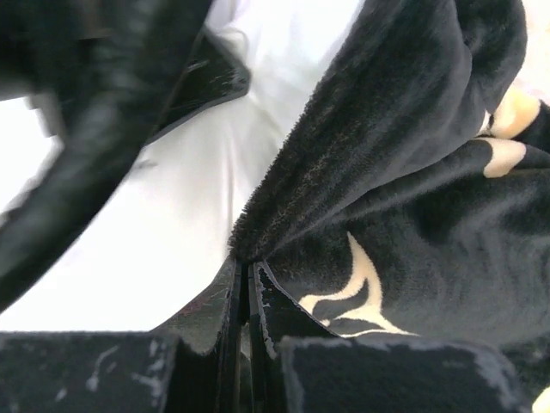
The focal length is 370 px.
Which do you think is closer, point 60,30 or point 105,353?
point 105,353

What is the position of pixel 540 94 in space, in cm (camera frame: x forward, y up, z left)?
(30.6, 9.0, -21.2)

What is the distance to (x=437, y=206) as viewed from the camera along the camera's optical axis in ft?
0.954

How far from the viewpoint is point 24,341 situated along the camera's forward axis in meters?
0.032

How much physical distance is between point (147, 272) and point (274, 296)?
9.84 inches

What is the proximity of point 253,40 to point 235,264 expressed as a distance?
0.195 m

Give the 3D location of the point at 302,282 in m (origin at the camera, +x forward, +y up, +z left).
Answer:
(0.260, -0.053, -0.019)

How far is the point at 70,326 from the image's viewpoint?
12.69 inches

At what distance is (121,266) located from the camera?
1.043 ft

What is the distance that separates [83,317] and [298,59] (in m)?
0.282

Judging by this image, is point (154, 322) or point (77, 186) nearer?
point (77, 186)

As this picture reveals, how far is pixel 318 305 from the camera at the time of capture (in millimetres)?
268

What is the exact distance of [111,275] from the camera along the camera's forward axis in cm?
31.9

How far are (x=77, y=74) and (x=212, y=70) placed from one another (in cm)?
7.9

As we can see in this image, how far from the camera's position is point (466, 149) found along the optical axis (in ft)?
0.923

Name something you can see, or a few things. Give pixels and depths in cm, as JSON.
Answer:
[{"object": "pillowcase", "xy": [424, 214], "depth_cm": 29.0}]

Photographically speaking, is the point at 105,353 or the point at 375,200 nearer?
the point at 105,353

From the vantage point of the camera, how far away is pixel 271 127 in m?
0.290
